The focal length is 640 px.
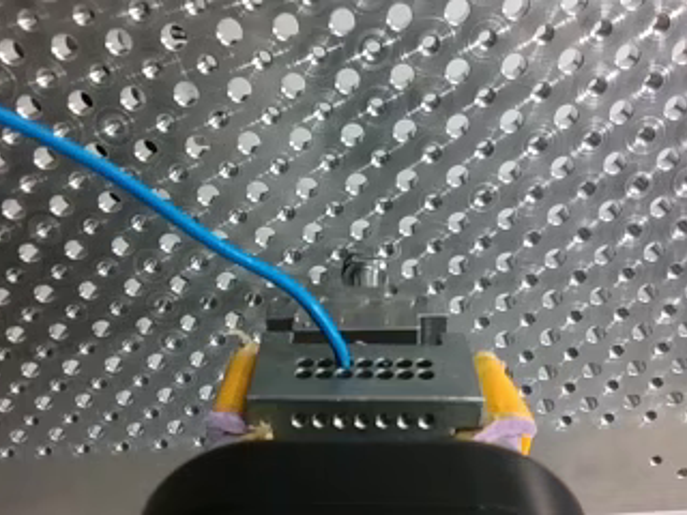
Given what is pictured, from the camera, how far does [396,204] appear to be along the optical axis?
0.868 feet

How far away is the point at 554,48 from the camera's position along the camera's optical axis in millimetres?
235

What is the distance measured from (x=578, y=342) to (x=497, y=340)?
37mm

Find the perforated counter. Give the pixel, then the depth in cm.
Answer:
(597,162), 25.6 cm

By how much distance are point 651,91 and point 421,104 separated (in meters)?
0.086

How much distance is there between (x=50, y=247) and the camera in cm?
27.3

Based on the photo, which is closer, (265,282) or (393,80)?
(393,80)

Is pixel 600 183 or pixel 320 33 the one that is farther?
pixel 600 183

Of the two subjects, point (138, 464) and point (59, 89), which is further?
point (138, 464)

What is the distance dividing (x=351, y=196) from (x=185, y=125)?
0.069 metres

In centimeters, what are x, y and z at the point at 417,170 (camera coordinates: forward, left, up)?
(25.8, -3.0, 3.5)

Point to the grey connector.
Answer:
(361,385)

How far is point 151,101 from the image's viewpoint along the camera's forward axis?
24.5cm

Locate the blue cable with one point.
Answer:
[174, 213]

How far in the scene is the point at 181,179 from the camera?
0.258 metres

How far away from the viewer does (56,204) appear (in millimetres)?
266

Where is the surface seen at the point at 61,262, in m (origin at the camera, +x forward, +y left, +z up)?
(0.276, 0.119, -0.002)

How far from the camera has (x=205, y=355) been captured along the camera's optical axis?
0.295m

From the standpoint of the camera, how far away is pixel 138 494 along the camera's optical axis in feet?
1.100

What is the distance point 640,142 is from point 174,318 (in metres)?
0.206
